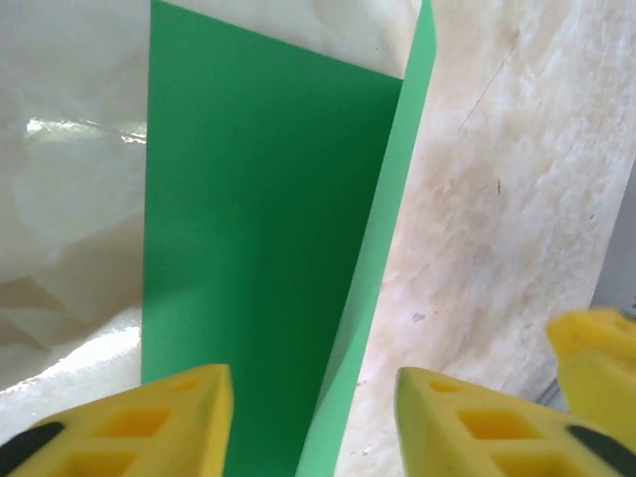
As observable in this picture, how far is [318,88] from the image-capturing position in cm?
12.5

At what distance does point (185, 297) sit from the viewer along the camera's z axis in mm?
115

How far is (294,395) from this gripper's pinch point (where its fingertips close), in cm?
7.3

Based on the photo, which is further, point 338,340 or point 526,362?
point 526,362

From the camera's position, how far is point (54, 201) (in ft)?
0.28

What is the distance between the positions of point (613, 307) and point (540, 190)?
0.41 metres

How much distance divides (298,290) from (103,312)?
66 millimetres

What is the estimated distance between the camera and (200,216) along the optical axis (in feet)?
0.36

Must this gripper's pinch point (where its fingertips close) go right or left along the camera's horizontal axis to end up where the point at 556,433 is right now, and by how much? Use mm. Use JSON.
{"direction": "right", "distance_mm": 38}

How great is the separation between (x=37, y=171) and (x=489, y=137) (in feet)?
0.67

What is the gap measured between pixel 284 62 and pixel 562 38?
0.22 metres

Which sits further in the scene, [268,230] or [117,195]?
[268,230]

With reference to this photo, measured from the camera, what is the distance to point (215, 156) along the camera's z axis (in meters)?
0.11

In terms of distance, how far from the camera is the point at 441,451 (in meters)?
0.06

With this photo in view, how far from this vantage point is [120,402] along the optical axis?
72 mm

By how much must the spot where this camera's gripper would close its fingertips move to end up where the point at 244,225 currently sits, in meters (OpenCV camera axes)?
(-0.021, -0.039, 0.028)

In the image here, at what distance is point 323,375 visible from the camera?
170mm

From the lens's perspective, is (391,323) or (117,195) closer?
(117,195)

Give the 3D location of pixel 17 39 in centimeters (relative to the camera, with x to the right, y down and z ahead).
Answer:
(-5.7, -3.9, 7.5)

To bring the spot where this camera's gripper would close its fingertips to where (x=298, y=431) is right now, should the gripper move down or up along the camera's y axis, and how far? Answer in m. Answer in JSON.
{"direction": "down", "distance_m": 0.049}

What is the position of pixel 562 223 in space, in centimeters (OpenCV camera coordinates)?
(22.1, -1.7, 34.1)

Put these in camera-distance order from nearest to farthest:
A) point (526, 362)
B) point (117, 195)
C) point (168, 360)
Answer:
1. point (117, 195)
2. point (168, 360)
3. point (526, 362)

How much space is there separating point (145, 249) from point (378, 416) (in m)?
0.17

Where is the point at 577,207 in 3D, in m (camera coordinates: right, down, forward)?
(0.247, -0.032, 0.358)

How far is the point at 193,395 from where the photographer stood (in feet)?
0.24

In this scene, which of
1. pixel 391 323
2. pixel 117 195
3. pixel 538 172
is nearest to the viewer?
pixel 117 195

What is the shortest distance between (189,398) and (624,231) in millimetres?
653
